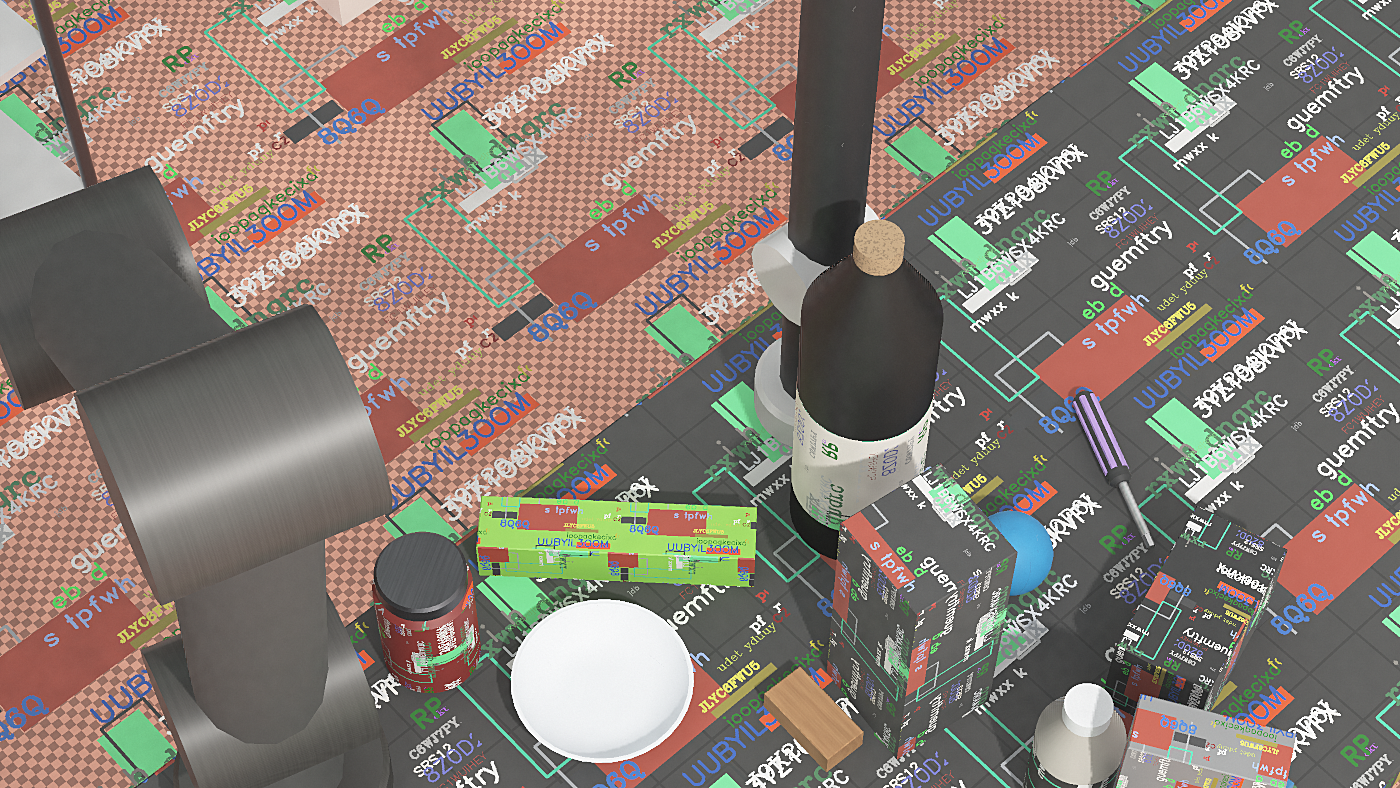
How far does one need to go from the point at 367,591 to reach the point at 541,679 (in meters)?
1.120

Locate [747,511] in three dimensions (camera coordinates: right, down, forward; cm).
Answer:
(3.2, 7.9, 193.3)

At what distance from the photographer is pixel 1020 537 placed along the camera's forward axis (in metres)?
1.903

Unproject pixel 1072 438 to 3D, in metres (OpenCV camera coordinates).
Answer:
(0.259, 0.031, 2.011)

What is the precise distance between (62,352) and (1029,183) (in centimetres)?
87.5

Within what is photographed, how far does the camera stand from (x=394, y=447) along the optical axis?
10.127 feet

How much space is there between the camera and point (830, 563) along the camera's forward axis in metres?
1.956

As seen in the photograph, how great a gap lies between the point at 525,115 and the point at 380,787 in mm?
1610

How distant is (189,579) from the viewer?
1293 mm

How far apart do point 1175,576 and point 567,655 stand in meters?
0.401

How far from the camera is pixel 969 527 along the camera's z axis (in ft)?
5.722

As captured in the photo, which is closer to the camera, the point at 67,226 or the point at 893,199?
the point at 67,226

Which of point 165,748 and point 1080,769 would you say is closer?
point 1080,769

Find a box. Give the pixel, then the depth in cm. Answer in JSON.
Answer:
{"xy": [617, 541], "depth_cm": 192.0}

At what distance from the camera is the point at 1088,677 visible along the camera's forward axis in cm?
191.0

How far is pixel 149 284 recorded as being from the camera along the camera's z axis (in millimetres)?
1465

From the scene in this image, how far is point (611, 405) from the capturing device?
10.226 feet

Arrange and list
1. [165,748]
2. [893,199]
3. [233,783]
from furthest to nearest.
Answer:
1. [893,199]
2. [165,748]
3. [233,783]
